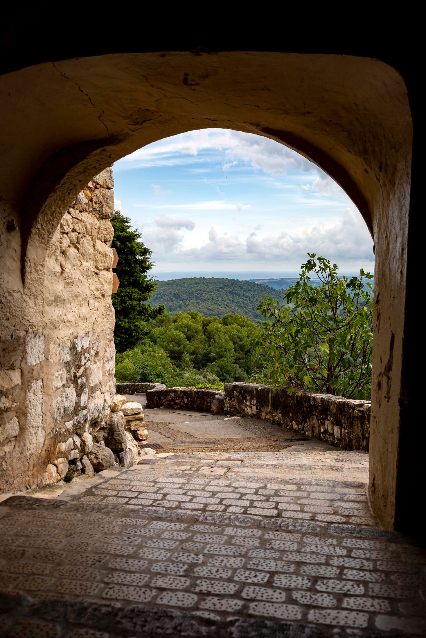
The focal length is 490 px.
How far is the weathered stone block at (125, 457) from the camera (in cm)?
442.6
